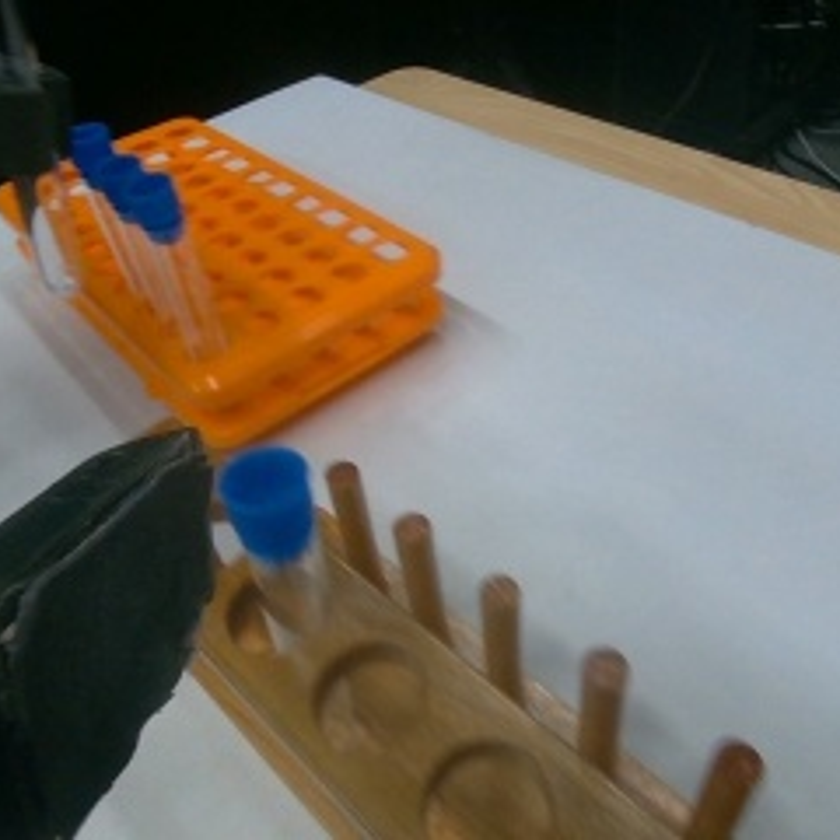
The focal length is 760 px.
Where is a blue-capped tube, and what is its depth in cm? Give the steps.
Position in the image: (260, 481)
Edge pixels: (250, 557), (316, 533)
Size in the image = sqrt((316 - 250)**2 + (557 - 533)**2) = 70 px
Physical size ~ 1.3 cm
Distance = focal length * physical size / size in the image = 760 * 1.3 / 70 = 14.1 cm
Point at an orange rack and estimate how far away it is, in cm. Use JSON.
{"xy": [320, 271], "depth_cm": 32.8}
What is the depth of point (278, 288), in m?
0.323
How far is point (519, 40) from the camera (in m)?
1.641
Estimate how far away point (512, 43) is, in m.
1.626
